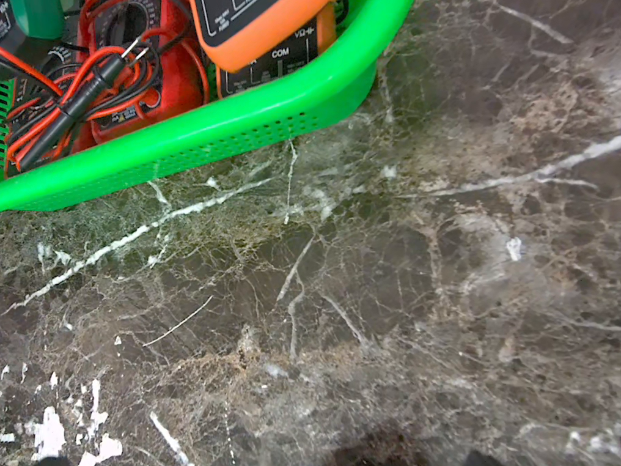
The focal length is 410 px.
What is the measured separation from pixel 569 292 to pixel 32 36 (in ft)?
0.956

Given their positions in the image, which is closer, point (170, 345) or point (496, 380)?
point (496, 380)

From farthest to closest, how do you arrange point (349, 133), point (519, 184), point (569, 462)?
point (349, 133), point (519, 184), point (569, 462)

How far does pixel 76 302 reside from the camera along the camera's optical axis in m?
0.314

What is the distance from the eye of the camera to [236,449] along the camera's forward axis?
25.1cm

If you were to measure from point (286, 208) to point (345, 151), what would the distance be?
49 mm

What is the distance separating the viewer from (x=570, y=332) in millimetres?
213

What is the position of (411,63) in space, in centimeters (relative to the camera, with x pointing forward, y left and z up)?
(26.3, -5.9, 9.5)

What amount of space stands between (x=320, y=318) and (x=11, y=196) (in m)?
0.192

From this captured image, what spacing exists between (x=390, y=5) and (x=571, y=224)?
13.7cm

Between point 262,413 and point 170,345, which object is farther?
point 170,345

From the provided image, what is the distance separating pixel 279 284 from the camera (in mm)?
263

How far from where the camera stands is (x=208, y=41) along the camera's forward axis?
0.656 feet

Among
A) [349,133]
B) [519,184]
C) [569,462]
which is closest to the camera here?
[569,462]

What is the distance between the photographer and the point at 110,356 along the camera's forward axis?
29.4 cm

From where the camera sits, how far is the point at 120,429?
28.0cm

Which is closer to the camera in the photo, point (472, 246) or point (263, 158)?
point (472, 246)

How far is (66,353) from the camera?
308 mm

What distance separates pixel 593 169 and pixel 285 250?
16.6 centimetres

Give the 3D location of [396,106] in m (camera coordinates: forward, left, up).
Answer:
(0.261, -0.051, 0.072)

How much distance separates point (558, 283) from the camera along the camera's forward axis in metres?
0.218

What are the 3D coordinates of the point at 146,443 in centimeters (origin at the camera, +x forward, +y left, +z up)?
(27.1, 11.5, -13.7)
